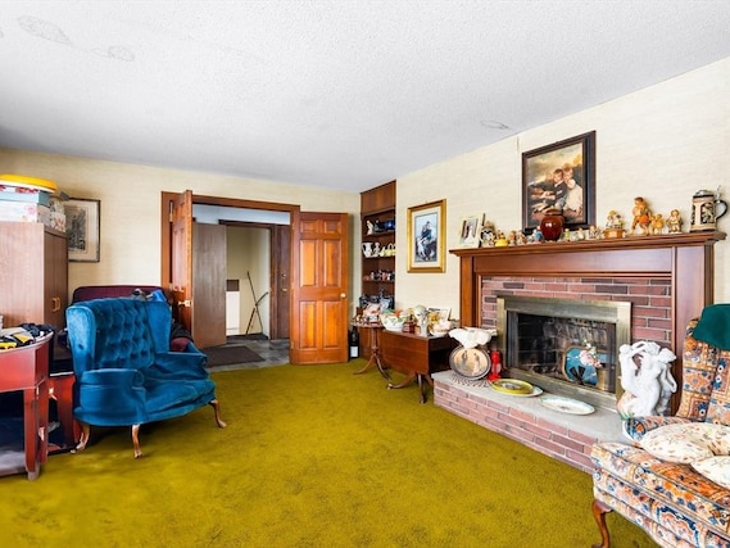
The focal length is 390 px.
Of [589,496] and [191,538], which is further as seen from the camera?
[589,496]

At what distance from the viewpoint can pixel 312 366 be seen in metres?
4.87

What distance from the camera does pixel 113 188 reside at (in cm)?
412

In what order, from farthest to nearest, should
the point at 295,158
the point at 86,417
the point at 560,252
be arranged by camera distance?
the point at 295,158, the point at 560,252, the point at 86,417

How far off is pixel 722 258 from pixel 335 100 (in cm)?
252

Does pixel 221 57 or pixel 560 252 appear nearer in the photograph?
pixel 221 57

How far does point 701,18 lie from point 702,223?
103cm

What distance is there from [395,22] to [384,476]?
7.88 ft

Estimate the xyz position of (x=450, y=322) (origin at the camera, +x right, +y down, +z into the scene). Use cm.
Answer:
(84, 48, 378)

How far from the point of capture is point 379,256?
17.5 ft

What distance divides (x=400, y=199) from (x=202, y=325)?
3.62m

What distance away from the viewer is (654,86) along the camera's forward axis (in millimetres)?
2485

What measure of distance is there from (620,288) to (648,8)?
5.38 ft

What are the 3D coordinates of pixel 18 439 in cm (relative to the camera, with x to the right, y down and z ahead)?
(-228, 109, 249)

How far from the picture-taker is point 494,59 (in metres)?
2.16

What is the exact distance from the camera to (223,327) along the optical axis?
6234 mm

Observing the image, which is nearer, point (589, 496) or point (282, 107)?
point (589, 496)

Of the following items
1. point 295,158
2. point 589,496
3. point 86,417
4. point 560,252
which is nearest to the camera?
point 589,496

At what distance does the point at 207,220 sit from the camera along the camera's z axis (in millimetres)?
6198

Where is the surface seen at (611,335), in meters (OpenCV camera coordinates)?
(1.76, 0.44, 2.80)

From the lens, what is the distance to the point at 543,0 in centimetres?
169

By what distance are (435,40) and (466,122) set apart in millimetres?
1191

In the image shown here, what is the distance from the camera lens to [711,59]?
7.21ft
